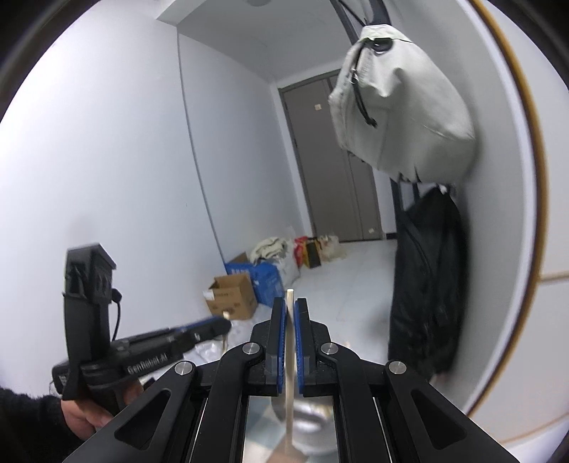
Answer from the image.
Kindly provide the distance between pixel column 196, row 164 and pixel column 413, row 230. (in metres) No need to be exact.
Around 1.4 metres, point to point.
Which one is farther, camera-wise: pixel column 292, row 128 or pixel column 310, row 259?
That would be pixel column 292, row 128.
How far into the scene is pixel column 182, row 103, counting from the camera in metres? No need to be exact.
About 1.1 metres.
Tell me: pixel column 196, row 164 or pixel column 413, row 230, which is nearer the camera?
Closer: pixel column 413, row 230
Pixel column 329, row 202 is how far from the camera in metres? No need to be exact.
Pixel column 329, row 202 sits about 2.5 metres away.
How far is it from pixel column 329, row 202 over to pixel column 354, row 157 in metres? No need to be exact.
Somewhere around 0.6 metres.
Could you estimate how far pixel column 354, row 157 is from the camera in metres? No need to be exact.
2.2 metres or so.
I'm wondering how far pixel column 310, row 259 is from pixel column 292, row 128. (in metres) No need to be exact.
Best guess: 1.6 metres.
